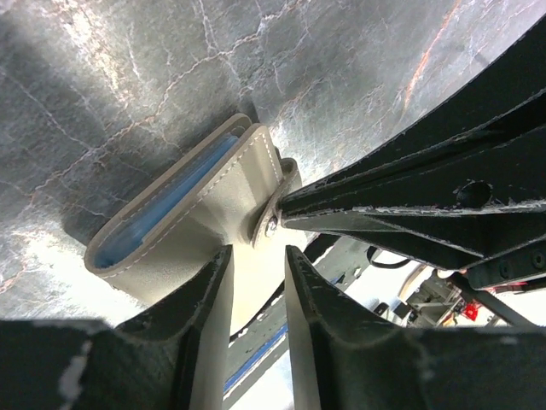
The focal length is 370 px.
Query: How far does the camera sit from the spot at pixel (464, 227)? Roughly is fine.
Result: Around 14 centimetres.
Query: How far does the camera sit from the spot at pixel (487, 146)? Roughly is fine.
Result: Around 11 centimetres.
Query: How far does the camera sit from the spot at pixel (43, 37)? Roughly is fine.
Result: Around 8 centimetres.
